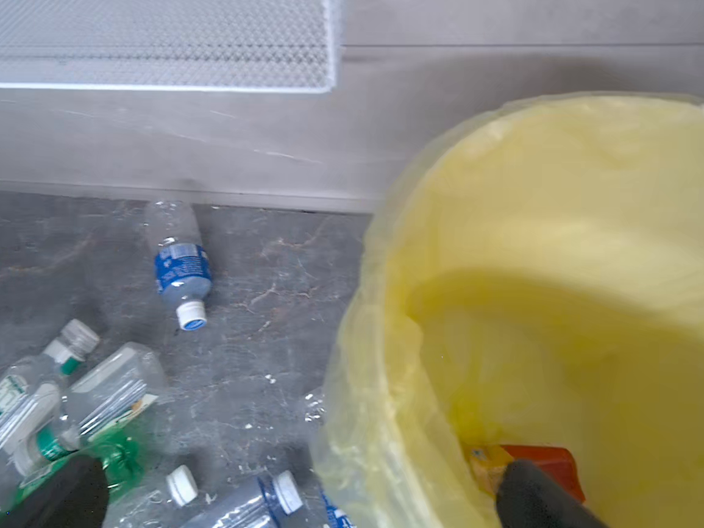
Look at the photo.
Question: I'd like the distance from the camera to the spot at pixel column 664, row 0. (in mm)
Answer: 336

Question: What's the z-distance of the spot at pixel column 286, row 470 from the camera? (in mm)
Answer: 408

Question: Is the spot at pixel column 309, row 483 further back in the scene than the spot at pixel column 105, row 306?
Answer: No

Question: Is the distance from the camera to the spot at pixel column 485, row 39 smaller than the distance from the camera to the spot at pixel column 465, row 527?
Answer: No

Question: How far away from the viewer does the spot at pixel column 39, row 421 sit? (in mm)
Answer: 424

Question: Could you tell me how far apart the spot at pixel column 664, row 0 and the spot at pixel column 39, row 421 really are? (in mm)
Answer: 688

Question: Estimate the true distance between the spot at pixel column 465, row 527 and the spot at pixel column 105, row 306. (in mm)
Answer: 498

